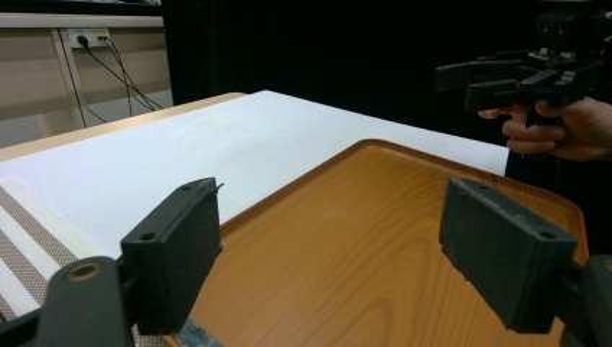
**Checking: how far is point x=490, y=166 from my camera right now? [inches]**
Estimated at 17.7 inches.

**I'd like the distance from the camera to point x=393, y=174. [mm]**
Roughly 405 millimetres.

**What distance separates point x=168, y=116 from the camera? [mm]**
Depth: 555 millimetres.

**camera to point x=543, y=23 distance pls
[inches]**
The depth is 12.2 inches.

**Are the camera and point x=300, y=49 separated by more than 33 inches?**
Yes

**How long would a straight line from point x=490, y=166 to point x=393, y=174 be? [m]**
Somewhere around 0.160 metres.

